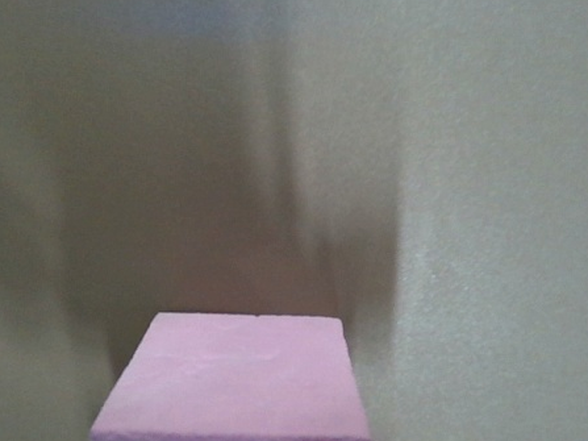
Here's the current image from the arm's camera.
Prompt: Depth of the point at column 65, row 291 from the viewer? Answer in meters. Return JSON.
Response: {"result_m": 0.161}

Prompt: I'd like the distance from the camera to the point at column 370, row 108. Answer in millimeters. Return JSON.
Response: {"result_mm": 147}

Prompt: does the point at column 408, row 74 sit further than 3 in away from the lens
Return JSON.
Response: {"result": true}

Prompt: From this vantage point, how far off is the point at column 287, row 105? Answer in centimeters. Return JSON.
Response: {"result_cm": 14.7}

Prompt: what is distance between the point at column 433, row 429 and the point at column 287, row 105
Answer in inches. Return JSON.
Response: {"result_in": 4.6}

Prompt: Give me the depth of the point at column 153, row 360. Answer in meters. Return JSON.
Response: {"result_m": 0.135}

